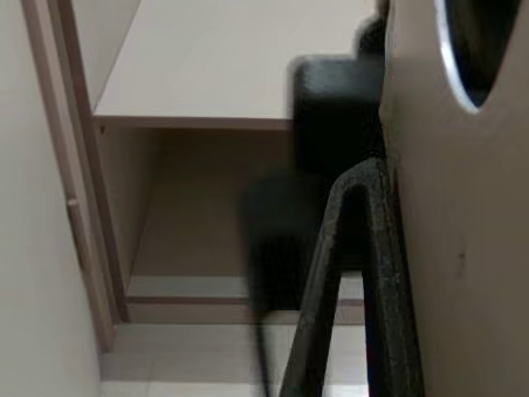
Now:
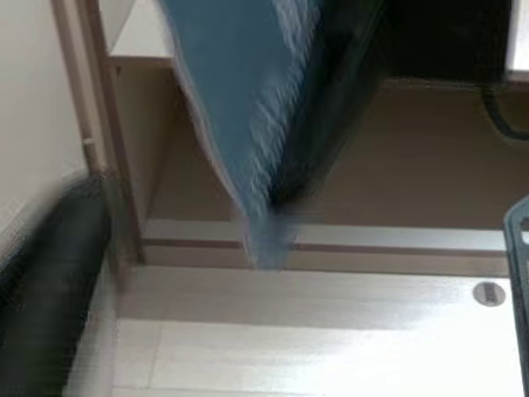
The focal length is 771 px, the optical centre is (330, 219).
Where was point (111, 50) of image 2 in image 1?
[95, 109]
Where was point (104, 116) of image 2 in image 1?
[87, 175]
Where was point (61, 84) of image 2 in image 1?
[44, 146]
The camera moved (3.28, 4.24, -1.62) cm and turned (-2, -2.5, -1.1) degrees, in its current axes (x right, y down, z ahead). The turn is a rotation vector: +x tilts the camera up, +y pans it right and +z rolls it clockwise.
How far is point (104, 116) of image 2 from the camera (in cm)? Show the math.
Match in image 1: (87, 175)
Lens distortion: small
Corrected for the turn = (87, 175) rotated by (2, 2.5, 1.1) degrees = (124, 144)
Disparity in y = 144 − 116 = 28 px
Pixels from centre = 144 − 219 = -75 px
Depth = (focal length × move down − pixels from centre × move ahead) ÷ disparity = (771 × 4.24 − (-75) × (-1.62)) ÷ 28 = (3269.04 − 121.5) ÷ 28 = 3147.54 ÷ 28 = 112.4 cm
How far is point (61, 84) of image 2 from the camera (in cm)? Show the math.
Match in image 1: (44, 146)
Lens distortion: small
Corrected for the turn = (44, 146) rotated by (2, 2.5, 1.1) degrees = (82, 115)
Disparity in y = 115 − 84 = 31 px
Pixels from centre = 115 − 219 = -104 px
Depth = (focal length × move down − pixels from centre × move ahead) ÷ disparity = (771 × 4.24 − (-104) × (-1.62)) ÷ 31 = (3269.04 − 168.48) ÷ 31 = 3100.56 ÷ 31 = 100.0 cm
